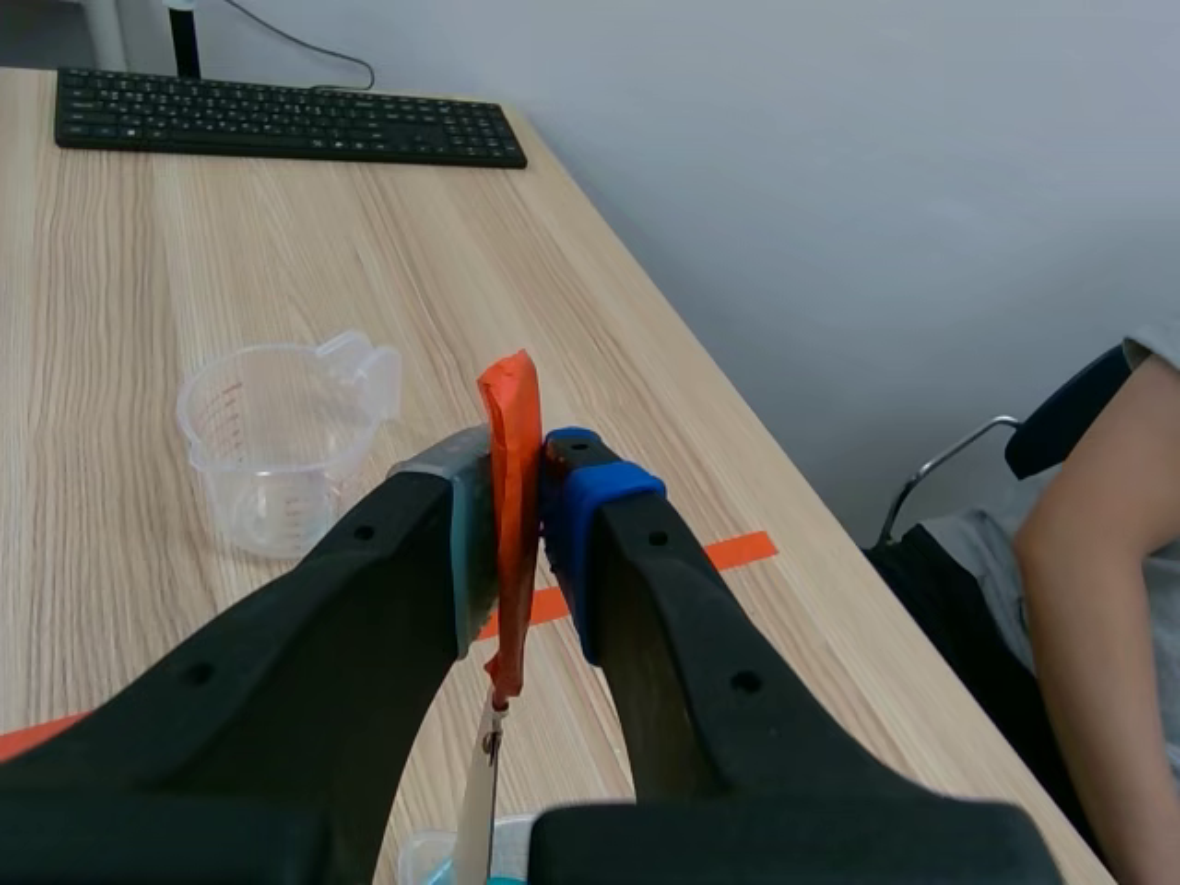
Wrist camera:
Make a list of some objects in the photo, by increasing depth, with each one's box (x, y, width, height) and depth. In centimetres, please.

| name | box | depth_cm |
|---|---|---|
| orange tape strip | [0, 531, 778, 230] | 41.7 |
| clear plastic container | [177, 332, 225, 227] | 42.6 |
| black keyboard | [55, 68, 472, 100] | 61.5 |
| black chair | [878, 347, 252, 199] | 80.1 |

